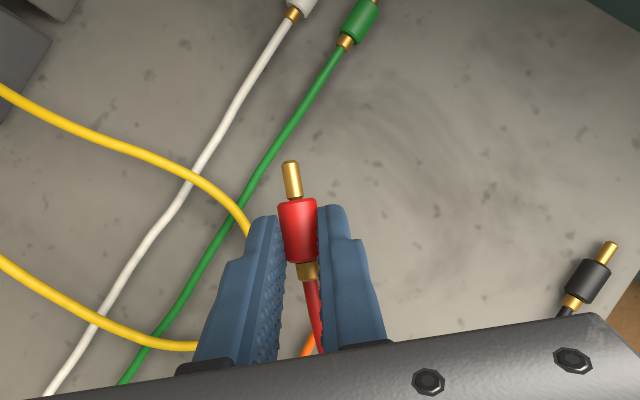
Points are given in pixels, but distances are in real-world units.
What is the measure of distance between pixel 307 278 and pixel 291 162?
1.80 inches

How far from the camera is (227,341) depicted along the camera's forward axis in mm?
88

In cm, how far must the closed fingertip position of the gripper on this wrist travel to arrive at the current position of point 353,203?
9.7

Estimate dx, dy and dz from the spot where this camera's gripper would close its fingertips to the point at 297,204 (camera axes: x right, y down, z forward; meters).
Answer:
(-0.001, -0.011, -0.009)

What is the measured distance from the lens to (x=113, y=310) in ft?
0.825

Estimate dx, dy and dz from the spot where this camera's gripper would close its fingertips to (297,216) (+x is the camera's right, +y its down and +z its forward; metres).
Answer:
(-0.001, -0.007, -0.009)

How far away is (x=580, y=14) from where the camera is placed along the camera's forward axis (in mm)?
238

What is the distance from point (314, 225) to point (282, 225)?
13 mm

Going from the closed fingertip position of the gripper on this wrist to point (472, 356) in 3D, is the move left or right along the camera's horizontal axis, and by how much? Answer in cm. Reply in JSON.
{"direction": "right", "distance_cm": 3.1}

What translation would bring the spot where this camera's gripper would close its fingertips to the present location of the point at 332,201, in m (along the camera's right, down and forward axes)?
(0.016, -0.012, 0.093)

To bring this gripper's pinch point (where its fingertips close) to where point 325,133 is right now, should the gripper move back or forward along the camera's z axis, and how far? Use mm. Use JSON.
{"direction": "forward", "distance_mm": 94}

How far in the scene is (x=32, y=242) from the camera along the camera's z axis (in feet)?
0.835

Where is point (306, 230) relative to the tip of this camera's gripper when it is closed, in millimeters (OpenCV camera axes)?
(2, -1, -8)

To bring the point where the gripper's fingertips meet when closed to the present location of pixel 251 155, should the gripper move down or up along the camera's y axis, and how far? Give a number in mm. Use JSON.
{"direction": "up", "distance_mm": 42}

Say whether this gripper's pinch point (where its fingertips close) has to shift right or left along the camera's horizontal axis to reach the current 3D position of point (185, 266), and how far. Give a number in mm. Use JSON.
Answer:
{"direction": "left", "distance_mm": 82}

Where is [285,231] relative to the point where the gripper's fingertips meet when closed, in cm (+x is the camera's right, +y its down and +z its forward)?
(-0.6, -0.1, -0.6)

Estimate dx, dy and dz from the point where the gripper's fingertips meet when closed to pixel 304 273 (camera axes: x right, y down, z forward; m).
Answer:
(0.001, 0.016, -0.005)

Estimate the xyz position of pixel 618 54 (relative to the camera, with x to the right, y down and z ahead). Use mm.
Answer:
(188, -91, 237)

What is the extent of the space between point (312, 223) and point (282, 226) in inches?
0.47

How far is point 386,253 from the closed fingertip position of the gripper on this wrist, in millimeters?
106
